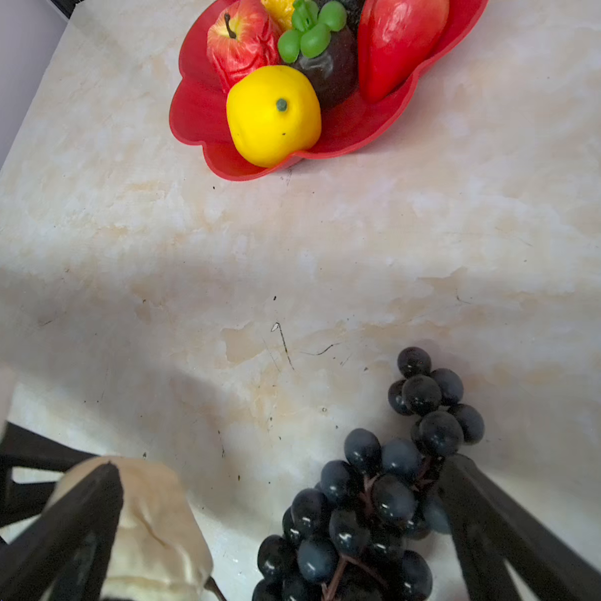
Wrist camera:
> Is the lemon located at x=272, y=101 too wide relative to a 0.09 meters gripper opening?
no
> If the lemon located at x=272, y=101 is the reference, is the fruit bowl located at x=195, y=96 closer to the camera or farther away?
farther
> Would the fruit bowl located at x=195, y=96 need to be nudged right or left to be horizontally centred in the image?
right
